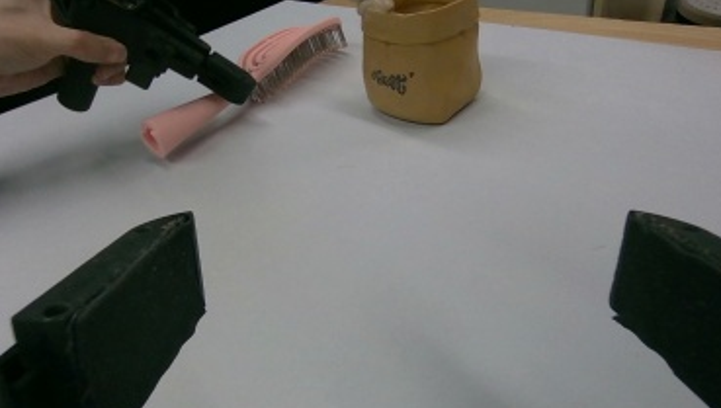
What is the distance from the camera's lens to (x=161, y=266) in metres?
0.07

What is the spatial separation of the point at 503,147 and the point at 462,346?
0.14 m

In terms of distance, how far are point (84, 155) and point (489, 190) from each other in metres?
0.34

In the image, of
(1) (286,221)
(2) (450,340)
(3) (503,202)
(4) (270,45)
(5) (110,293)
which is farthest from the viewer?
(4) (270,45)

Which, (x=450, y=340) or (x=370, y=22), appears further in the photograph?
(x=370, y=22)

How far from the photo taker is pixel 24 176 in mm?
360

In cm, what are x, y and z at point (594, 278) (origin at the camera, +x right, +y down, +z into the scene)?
(9.8, 3.1, 17.5)

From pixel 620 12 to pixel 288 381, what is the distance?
167.8 cm

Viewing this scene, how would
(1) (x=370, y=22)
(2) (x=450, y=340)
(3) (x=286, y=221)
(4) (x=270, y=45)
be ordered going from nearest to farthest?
(2) (x=450, y=340)
(3) (x=286, y=221)
(1) (x=370, y=22)
(4) (x=270, y=45)

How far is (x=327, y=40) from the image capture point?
1.377 feet

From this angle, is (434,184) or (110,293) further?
(434,184)

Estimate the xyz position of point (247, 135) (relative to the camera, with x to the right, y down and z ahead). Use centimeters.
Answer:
(-9.0, -5.4, 33.8)

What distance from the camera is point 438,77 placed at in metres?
0.27

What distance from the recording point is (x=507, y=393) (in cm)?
14.7

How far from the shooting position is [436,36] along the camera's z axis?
253 millimetres

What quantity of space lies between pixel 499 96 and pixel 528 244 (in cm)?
14.9

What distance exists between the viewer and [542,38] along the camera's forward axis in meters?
0.37

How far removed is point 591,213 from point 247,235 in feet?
0.59

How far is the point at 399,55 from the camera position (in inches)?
10.51

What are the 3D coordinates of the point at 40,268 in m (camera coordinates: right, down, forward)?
(-0.193, 0.039, 0.258)

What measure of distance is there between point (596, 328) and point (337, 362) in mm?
100

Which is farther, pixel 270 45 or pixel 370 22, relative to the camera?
pixel 270 45

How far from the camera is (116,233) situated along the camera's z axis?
27.0 centimetres
